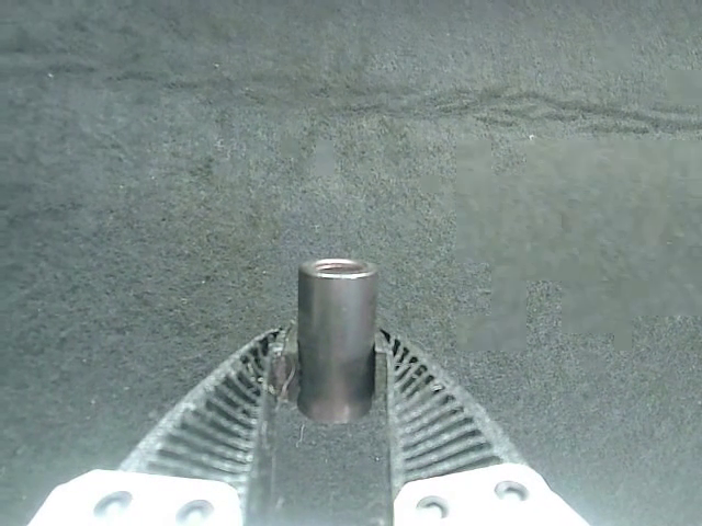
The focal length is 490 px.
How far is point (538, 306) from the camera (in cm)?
18.7
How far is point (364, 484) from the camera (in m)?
0.15
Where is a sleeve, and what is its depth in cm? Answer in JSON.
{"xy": [336, 335], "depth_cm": 11.7}
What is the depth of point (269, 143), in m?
0.17
